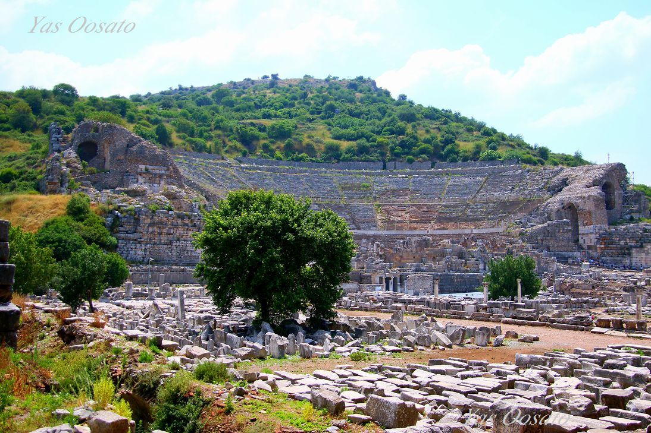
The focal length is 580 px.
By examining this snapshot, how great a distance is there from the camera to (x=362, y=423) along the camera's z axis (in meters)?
7.75

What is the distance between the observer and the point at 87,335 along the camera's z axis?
11.7 meters

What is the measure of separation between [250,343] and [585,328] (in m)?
11.3

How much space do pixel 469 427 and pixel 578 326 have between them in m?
13.1

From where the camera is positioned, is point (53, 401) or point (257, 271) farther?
point (257, 271)

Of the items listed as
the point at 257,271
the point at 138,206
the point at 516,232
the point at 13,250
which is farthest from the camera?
the point at 516,232

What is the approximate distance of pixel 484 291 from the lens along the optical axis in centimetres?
2530

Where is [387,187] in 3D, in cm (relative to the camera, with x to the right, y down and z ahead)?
(617, -283, 5769)

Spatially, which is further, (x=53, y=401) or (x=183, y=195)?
(x=183, y=195)

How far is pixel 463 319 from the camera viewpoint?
22.4 metres

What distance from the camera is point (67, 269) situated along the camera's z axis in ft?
66.5

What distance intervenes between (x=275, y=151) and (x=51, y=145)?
31.2 m

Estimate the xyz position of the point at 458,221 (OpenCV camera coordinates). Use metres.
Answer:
(11.29, 0.40, 49.41)

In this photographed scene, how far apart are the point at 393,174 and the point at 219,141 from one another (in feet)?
68.8

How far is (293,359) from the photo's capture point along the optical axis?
13.7 m

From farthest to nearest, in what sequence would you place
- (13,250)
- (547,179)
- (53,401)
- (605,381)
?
(547,179)
(13,250)
(605,381)
(53,401)

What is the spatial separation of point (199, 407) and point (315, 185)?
49175mm

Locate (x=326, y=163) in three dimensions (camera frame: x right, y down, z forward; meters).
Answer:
(0.17, -6.14, 66.75)

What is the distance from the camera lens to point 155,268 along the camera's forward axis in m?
34.2

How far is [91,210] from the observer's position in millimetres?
35438

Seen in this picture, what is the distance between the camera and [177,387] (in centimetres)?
847

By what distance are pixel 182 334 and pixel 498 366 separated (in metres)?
8.59

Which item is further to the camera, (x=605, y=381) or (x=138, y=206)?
(x=138, y=206)
